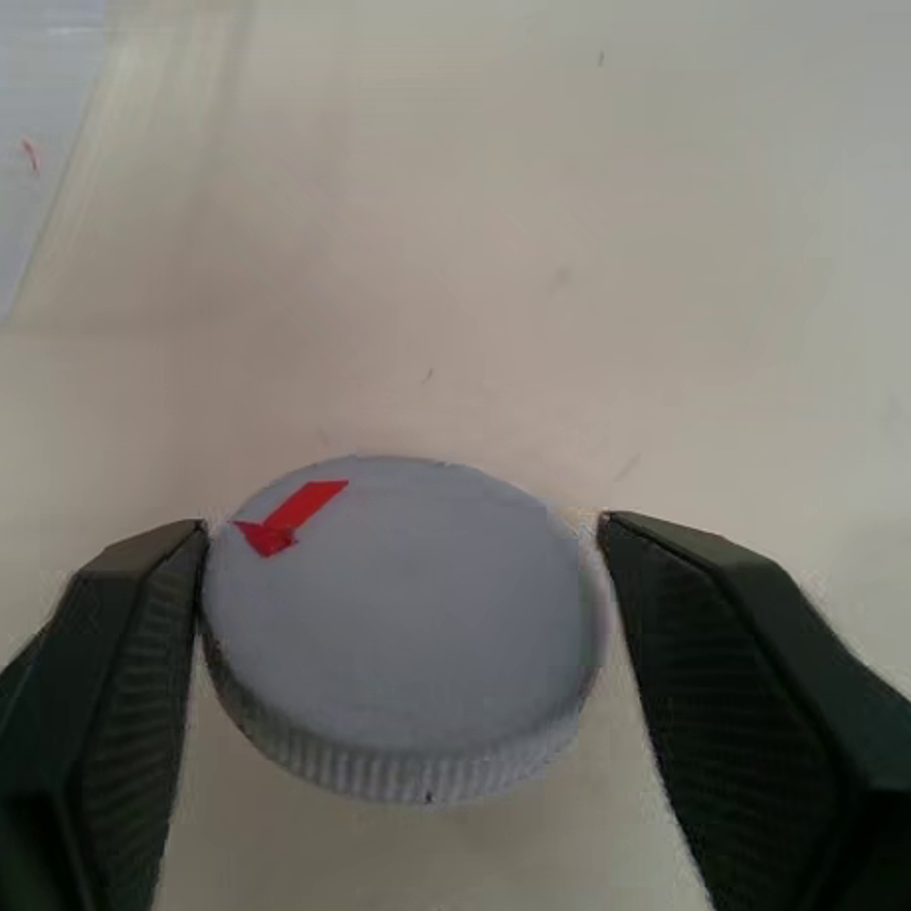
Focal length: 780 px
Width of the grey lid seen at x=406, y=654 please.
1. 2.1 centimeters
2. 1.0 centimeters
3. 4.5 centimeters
3

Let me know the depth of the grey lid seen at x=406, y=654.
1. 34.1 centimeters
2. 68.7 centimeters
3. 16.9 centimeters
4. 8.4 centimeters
4

